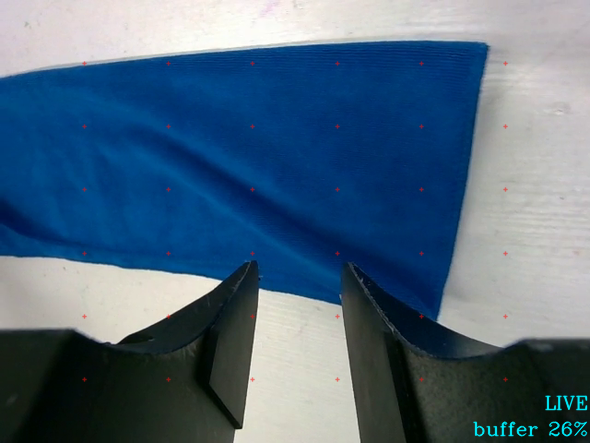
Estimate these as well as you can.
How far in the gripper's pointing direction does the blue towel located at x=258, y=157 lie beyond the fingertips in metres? 0.085 meters
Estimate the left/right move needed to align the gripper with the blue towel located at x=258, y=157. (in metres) Left 0.024 meters
